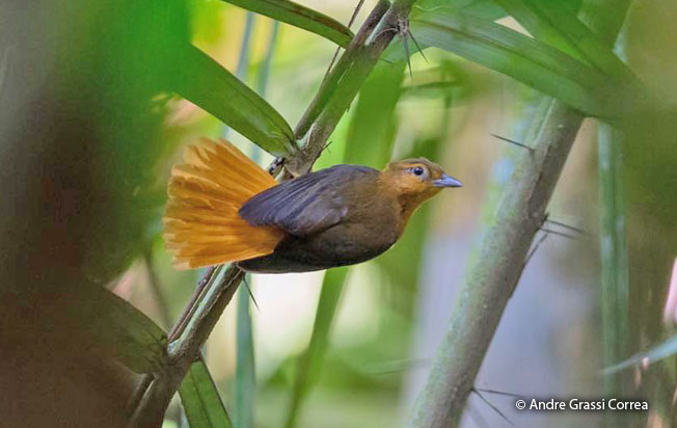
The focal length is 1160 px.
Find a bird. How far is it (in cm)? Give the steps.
Location: (288, 211)
Edges: (163, 217), (460, 186)
Apparent size = √((460 - 163)² + (217 - 186)²) = 299 px
True size ≈ 15.6 cm
Distance = focal length × true size / apparent size = 1160 × 15.6 / 299 = 60.5 cm
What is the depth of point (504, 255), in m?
0.792
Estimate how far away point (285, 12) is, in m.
0.608
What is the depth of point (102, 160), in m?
0.483
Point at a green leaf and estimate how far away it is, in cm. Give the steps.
Location: (519, 59)
Edges: (420, 18), (617, 101)
Apparent size = √((617 - 420)² + (101 - 18)²) = 214 px
True size ≈ 12.1 cm
Distance = focal length × true size / apparent size = 1160 × 12.1 / 214 = 65.6 cm
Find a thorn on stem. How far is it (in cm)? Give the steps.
Location: (513, 142)
Edges: (491, 134), (533, 150)
Apparent size = √((533 - 491)² + (150 - 134)²) = 45 px
True size ≈ 2.8 cm
Distance = focal length × true size / apparent size = 1160 × 2.8 / 45 = 72.2 cm
